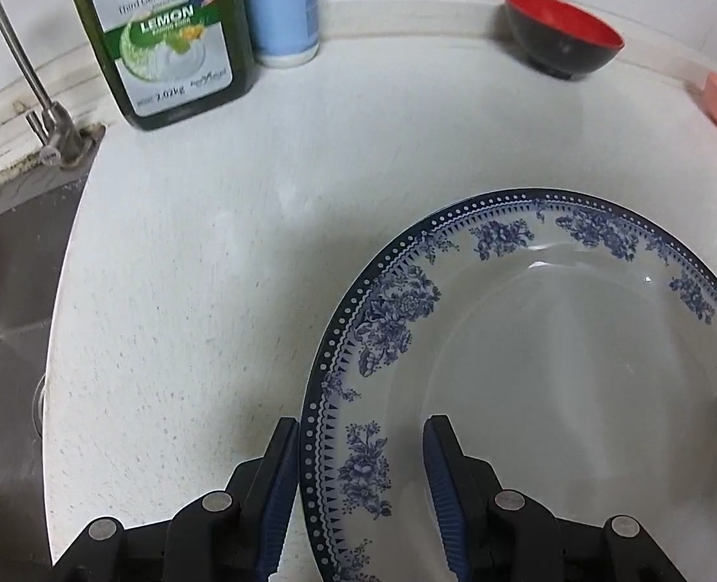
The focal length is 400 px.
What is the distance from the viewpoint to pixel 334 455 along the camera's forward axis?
10.9cm

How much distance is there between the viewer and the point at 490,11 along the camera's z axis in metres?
0.32

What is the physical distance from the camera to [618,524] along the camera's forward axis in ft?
0.19

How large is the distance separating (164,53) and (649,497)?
0.36 meters

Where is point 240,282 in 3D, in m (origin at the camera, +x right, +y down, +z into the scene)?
(-0.059, -0.005, 0.193)

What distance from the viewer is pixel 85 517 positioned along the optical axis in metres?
0.13

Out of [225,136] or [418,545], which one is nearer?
[418,545]

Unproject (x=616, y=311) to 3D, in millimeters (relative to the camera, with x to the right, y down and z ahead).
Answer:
(114, 7, 148)

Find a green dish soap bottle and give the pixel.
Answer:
(155, 6)

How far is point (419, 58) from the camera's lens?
31.0cm

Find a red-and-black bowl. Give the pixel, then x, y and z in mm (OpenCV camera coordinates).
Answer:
(564, 41), at (171, -216, 253)

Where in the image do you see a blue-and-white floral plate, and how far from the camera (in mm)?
[561,353], 139 mm

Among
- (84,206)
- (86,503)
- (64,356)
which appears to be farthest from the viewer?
(84,206)

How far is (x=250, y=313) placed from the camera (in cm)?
18.4

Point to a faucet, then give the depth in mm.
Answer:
(57, 134), 241 mm

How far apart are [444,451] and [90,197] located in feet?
0.91

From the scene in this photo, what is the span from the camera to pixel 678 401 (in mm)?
126

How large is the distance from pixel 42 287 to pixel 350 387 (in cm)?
23.1

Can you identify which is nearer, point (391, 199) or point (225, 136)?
point (391, 199)

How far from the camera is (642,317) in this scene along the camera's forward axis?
0.15 metres

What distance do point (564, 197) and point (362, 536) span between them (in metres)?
0.16
